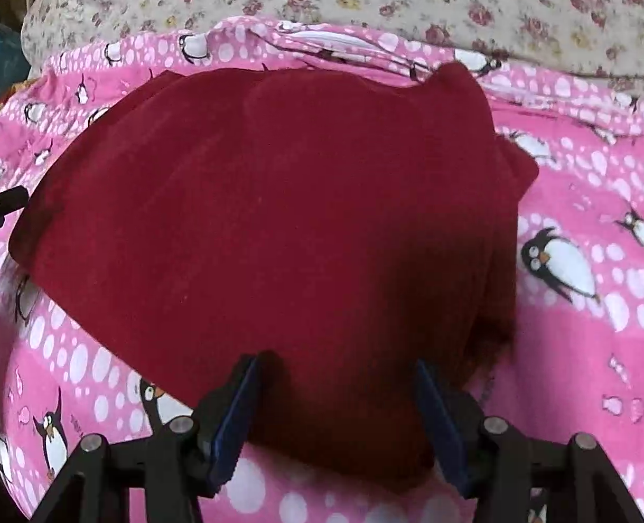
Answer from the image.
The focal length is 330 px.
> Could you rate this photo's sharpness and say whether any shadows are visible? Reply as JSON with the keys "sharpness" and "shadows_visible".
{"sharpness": "slightly soft", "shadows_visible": true}
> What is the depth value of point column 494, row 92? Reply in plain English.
The range from the camera to point column 494, row 92 is 24.9 cm.
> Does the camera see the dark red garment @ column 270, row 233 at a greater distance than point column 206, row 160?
No.
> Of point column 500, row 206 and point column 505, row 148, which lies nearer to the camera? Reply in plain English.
Depth-wise, of point column 500, row 206 and point column 505, row 148, the nearer is point column 500, row 206.
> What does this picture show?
A folded dark red cloth lies on pink fabric printed with penguins and pale spots, with black and blue gripper fingers reaching in from the bottom and a floral fabric behind.
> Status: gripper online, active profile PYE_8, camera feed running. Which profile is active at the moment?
PYE_8
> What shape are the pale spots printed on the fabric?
They are round to oval.
